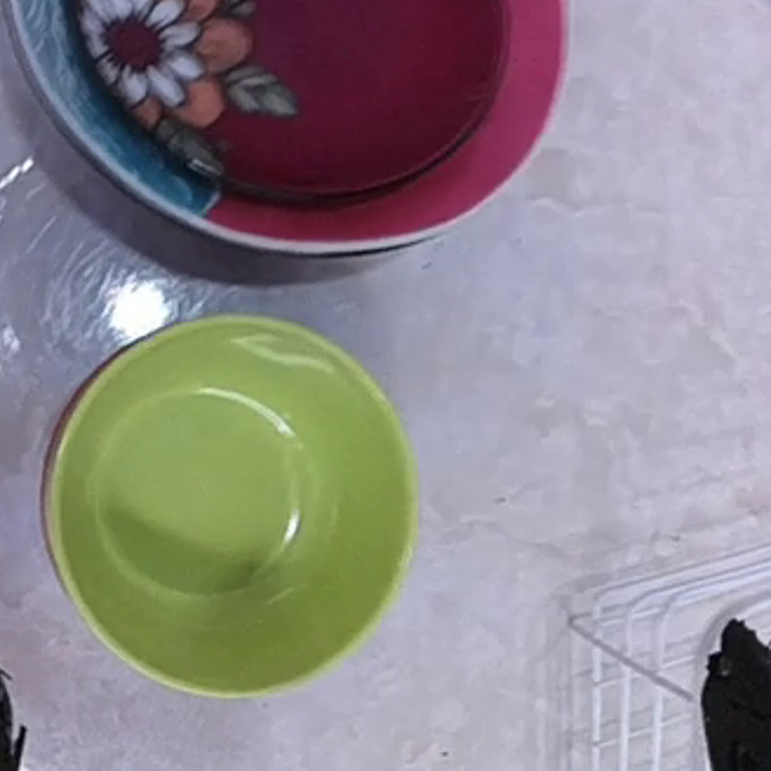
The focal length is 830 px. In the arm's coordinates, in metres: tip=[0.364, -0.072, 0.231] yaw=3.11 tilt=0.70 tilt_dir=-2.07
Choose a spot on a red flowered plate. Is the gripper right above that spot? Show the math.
Red flowered plate: at (461, 161)
Going straight down, the gripper lands at: (162, 527)
Offset right in the picture ≈ 0.100 m
Offset up in the picture ≈ 0.123 m
Picture right, in the arm's axes = (cos(yaw), sin(yaw)) = (cos(3.11), sin(3.11)) = (-1.000, 0.032)
Picture up, in the arm's axes = (-sin(yaw), cos(yaw)) = (-0.032, -1.000)
Move = offset right * picture right + offset up * picture up = 0.100 * (-1.000, 0.032) + 0.123 * (-0.032, -1.000) = (-0.104, -0.120) m
Goal = tip + move = (0.364, -0.072) + (-0.104, -0.120) = (0.260, -0.192) m
Length of the move = sqrt((-0.104)^2 + (-0.120)^2) = 0.159 m
Lined up (within 0.02 m)? 0.159 >= 0.02, so no
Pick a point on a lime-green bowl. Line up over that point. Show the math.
Lime-green bowl: at (231, 483)
Going straight down, the gripper lands at: (162, 527)
Offset right in the picture ≈ 0.024 m
Offset up in the picture ≈ 0.015 m
Picture right, in the arm's axes = (cos(yaw), sin(yaw)) = (cos(3.11), sin(3.11)) = (-1.000, 0.032)
Picture up, in the arm's axes = (-sin(yaw), cos(yaw)) = (-0.032, -1.000)
Move = offset right * picture right + offset up * picture up = 0.024 * (-1.000, 0.032) + 0.015 * (-0.032, -1.000) = (-0.024, -0.014) m
Goal = tip + move = (0.364, -0.072) + (-0.024, -0.014) = (0.340, -0.086) m
Length of the move = sqrt((-0.024)^2 + (-0.014)^2) = 0.028 m
Lined up before the move (within 0.02 m)? 0.028 >= 0.02, so no
